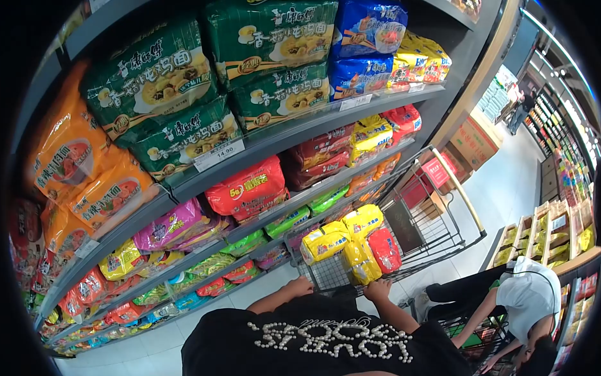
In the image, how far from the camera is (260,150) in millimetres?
392

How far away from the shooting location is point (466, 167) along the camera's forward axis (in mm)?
1376

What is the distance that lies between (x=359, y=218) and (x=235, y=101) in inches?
35.17

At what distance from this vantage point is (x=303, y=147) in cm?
52.2

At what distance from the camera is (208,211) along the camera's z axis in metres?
0.456

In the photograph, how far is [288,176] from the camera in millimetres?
710

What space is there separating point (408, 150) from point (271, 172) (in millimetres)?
922

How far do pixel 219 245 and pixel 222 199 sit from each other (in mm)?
327

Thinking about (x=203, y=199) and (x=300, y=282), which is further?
(x=300, y=282)

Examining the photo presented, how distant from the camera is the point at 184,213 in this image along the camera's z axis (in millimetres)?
369

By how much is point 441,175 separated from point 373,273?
41.45 inches

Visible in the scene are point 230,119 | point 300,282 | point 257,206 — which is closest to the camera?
point 230,119

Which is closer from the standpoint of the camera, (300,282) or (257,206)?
(257,206)

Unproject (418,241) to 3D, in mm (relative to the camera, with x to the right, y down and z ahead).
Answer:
(614, 270, 863)

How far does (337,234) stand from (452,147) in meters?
1.437

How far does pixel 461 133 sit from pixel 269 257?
1791mm

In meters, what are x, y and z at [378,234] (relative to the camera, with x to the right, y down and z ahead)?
(0.425, 0.249, 0.988)

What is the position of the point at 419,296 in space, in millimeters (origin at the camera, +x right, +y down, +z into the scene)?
(1060, 944, 1316)

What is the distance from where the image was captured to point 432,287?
50.12 inches

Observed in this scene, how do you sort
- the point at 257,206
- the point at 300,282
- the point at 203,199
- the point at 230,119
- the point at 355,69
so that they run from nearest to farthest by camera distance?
1. the point at 230,119
2. the point at 355,69
3. the point at 203,199
4. the point at 257,206
5. the point at 300,282

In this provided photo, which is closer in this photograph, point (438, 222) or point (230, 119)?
point (230, 119)

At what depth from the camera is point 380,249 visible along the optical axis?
93.7cm

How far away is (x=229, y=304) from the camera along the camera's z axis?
128.7cm
